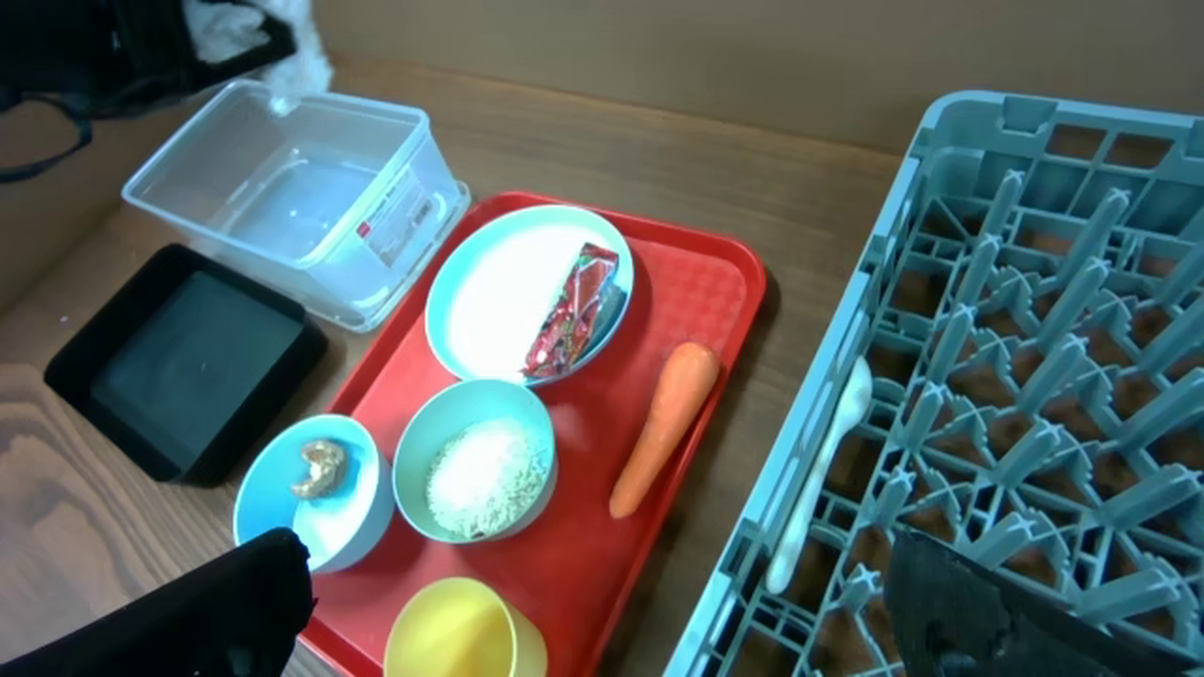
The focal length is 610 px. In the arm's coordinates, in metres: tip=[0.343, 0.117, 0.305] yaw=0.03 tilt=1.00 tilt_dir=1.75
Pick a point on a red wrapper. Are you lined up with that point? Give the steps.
Red wrapper: at (567, 331)
Where the gripper would land if lowered vertically: (717, 673)
Gap right in the picture: about -0.092 m
Gap up in the picture: about 0.236 m
Picture right, in the arm's axes = (cos(yaw), sin(yaw)) = (cos(0.03), sin(0.03)) = (1.000, 0.030)
Picture up, in the arm's axes = (-sin(yaw), cos(yaw)) = (-0.030, 1.000)
Move = gap right * picture right + gap up * picture up = -0.092 * (1.000, 0.030) + 0.236 * (-0.030, 1.000) = (-0.099, 0.233) m
Goal = tip + move = (0.343, 0.117) + (-0.099, 0.233) = (0.244, 0.350) m
Length of the move = sqrt((-0.099)^2 + 0.233^2) = 0.253 m
Lined up (within 0.02 m)? 0.253 >= 0.02, so no
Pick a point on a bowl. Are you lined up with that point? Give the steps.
Bowl: at (324, 527)
Where the gripper would land if lowered vertically: (717, 673)
Gap right in the picture: about -0.287 m
Gap up in the picture: about 0.100 m
Picture right, in the arm's axes = (cos(yaw), sin(yaw)) = (cos(0.03), sin(0.03)) = (1.000, 0.030)
Picture up, in the arm's axes = (-sin(yaw), cos(yaw)) = (-0.030, 1.000)
Move = gap right * picture right + gap up * picture up = -0.287 * (1.000, 0.030) + 0.100 * (-0.030, 1.000) = (-0.290, 0.091) m
Goal = tip + move = (0.343, 0.117) + (-0.290, 0.091) = (0.053, 0.208) m
Length of the move = sqrt((-0.290)^2 + 0.091^2) = 0.304 m
Lined up (within 0.02 m)? 0.304 >= 0.02, so no
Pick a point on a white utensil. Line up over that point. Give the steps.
White utensil: at (855, 395)
Where the gripper would land if lowered vertically: (717, 673)
Gap right in the picture: about 0.100 m
Gap up in the picture: about 0.147 m
Picture right, in the arm's axes = (cos(yaw), sin(yaw)) = (cos(0.03), sin(0.03)) = (1.000, 0.030)
Picture up, in the arm's axes = (-sin(yaw), cos(yaw)) = (-0.030, 1.000)
Move = gap right * picture right + gap up * picture up = 0.100 * (1.000, 0.030) + 0.147 * (-0.030, 1.000) = (0.096, 0.150) m
Goal = tip + move = (0.343, 0.117) + (0.096, 0.150) = (0.439, 0.267) m
Length of the move = sqrt(0.096^2 + 0.150^2) = 0.178 m
Lined up before moving (within 0.02 m)? 0.178 >= 0.02, so no
